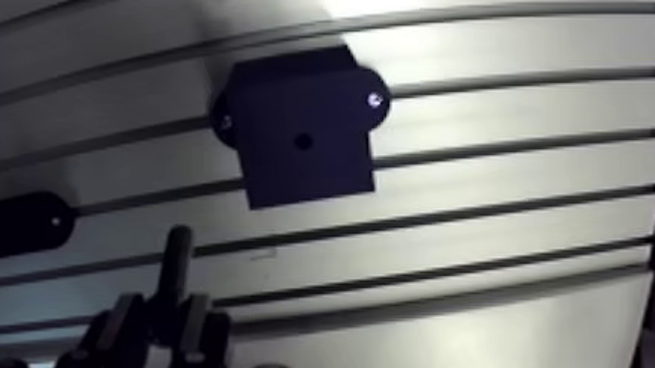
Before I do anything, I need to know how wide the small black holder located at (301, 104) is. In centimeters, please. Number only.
11.1

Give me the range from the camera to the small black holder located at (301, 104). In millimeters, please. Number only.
306

